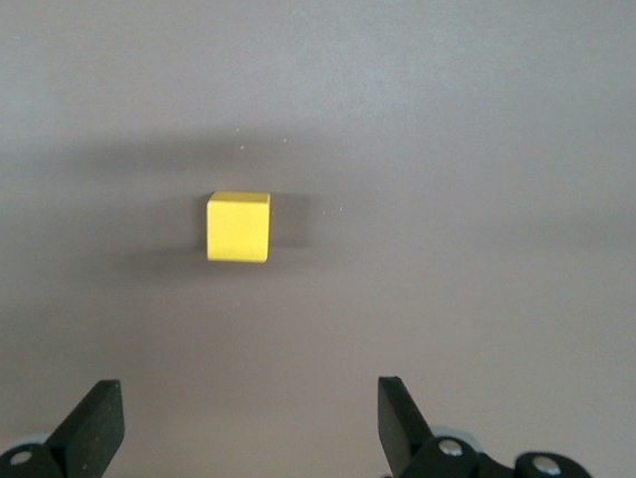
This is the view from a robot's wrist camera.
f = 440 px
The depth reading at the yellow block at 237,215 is 36.1 cm.
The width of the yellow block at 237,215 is 5.0 cm.
